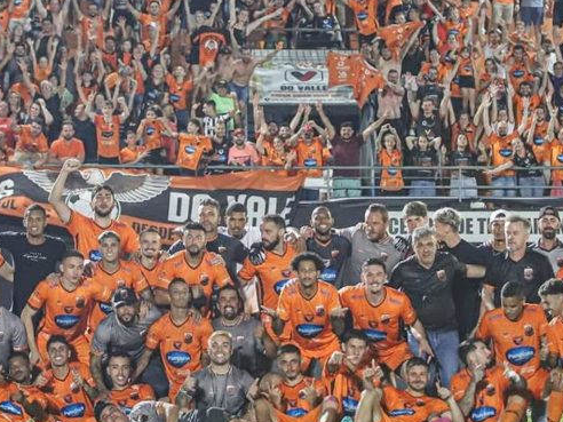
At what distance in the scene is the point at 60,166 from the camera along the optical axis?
18.0m

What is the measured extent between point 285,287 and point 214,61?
9514mm

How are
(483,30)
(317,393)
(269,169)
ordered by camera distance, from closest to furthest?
(317,393)
(269,169)
(483,30)

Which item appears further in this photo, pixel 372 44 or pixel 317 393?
pixel 372 44

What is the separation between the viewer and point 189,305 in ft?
40.7

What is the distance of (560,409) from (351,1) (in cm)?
1129

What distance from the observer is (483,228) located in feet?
59.5

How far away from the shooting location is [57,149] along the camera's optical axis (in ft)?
61.1

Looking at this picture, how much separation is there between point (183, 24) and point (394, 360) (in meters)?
10.9

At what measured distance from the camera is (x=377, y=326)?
12.3m

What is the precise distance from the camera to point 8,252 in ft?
43.3

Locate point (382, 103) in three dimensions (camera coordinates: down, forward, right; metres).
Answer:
(-1.39, 20.34, 1.31)

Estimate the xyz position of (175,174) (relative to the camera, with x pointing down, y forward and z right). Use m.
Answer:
(-0.45, 19.14, -1.29)

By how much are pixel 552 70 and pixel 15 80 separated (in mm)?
7263

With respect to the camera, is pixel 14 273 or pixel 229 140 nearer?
pixel 14 273

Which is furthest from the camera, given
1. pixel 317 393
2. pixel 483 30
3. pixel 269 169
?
pixel 483 30

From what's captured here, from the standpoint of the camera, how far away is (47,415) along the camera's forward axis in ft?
39.5

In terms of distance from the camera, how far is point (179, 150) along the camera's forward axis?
19.2m

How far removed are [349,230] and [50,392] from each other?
3.02 meters

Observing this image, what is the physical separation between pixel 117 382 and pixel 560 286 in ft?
11.4

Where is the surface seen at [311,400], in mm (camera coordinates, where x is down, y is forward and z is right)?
(1426, 11783, 227)

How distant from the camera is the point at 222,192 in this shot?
17.9 metres

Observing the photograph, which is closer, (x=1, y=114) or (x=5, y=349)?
(x=5, y=349)
